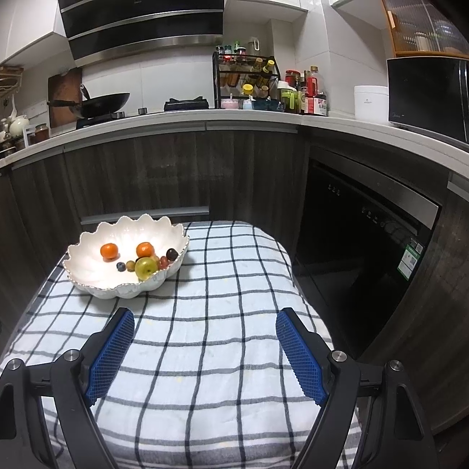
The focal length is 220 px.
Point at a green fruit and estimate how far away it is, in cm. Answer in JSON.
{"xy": [147, 266], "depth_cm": 42.6}
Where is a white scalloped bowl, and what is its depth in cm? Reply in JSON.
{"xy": [98, 277], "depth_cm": 45.3}
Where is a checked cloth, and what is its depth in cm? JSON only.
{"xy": [205, 390], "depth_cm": 25.2}
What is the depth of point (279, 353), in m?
0.290
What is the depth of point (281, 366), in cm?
27.0
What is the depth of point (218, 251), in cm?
53.5
